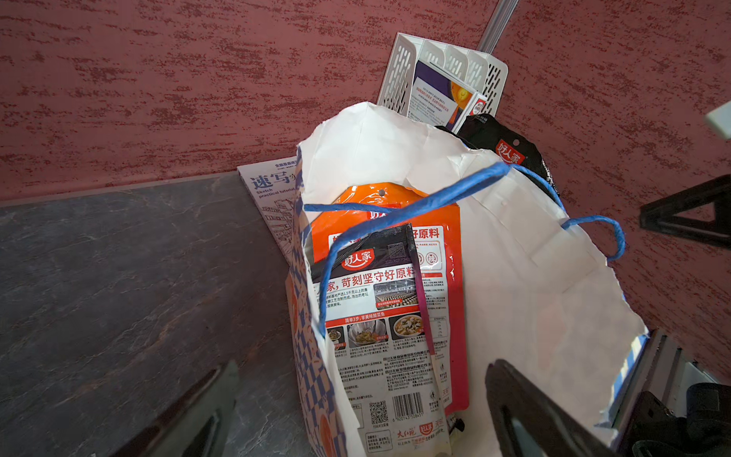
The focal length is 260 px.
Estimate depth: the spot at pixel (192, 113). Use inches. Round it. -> 18 inches.
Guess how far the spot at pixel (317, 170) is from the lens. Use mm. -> 261 millimetres.
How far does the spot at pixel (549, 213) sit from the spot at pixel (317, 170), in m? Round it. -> 0.23 metres.
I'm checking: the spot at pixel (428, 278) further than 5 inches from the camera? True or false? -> True.
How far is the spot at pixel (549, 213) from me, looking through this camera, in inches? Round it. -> 10 inches.
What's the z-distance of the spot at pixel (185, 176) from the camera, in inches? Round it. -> 21 inches.
